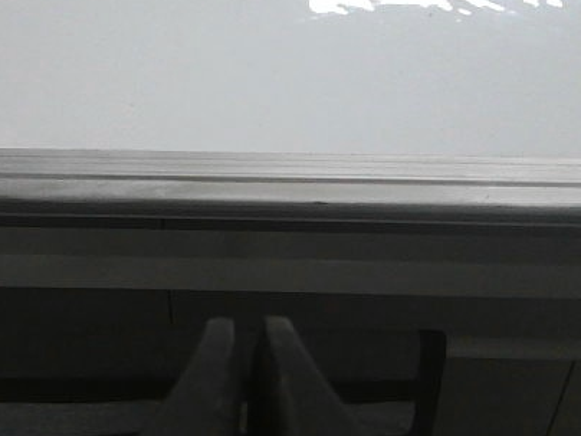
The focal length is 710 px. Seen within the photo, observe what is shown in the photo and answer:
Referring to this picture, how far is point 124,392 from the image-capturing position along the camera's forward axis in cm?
36.6

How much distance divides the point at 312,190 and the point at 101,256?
0.09m

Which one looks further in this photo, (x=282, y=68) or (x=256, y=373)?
(x=282, y=68)

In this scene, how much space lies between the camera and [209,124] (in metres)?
0.24

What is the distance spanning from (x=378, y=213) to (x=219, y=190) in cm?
5.3

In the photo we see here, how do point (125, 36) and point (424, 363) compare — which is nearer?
point (125, 36)

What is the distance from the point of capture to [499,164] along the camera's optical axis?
0.796ft

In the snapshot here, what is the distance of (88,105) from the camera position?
0.796ft

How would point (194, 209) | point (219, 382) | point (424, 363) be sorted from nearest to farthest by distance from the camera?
point (219, 382)
point (194, 209)
point (424, 363)

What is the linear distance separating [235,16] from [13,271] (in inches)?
5.40

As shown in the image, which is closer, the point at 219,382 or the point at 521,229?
the point at 219,382

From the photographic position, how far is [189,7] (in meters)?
0.25

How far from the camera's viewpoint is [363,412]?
1.249 ft

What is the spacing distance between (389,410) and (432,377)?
1.30 inches

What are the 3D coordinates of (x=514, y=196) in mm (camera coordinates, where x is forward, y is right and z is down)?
(237, 73, -7)

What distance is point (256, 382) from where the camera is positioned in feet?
0.33

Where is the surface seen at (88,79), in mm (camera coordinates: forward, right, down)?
(244, -71, -48)

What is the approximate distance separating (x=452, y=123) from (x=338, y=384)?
0.17m

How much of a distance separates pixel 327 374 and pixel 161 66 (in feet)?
0.61

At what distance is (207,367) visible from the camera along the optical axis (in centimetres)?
9.4

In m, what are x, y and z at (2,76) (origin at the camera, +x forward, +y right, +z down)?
(0.243, -0.102, -0.050)

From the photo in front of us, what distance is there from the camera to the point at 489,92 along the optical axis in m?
0.25

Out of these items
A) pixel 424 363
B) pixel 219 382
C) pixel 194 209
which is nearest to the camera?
pixel 219 382
